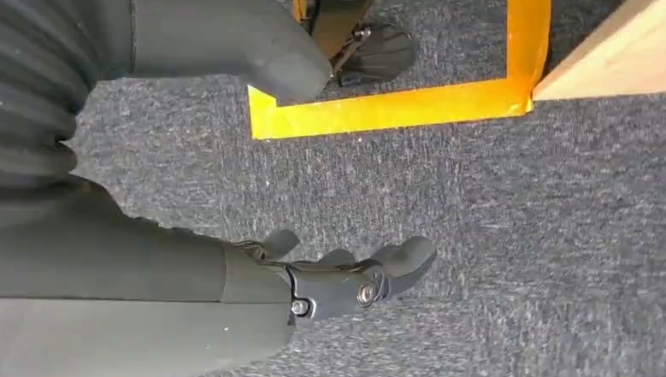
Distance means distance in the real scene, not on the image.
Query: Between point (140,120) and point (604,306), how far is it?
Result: Around 99.0 cm
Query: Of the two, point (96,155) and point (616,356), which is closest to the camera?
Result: Point (616,356)
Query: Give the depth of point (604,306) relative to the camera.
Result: Around 57.7 cm
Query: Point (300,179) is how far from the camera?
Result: Around 73.7 cm
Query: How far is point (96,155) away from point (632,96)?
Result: Around 111.0 cm
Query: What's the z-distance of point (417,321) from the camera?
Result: Around 68.6 cm
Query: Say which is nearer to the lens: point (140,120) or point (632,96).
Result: Point (632,96)
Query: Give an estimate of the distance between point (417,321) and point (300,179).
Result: Around 34.8 cm
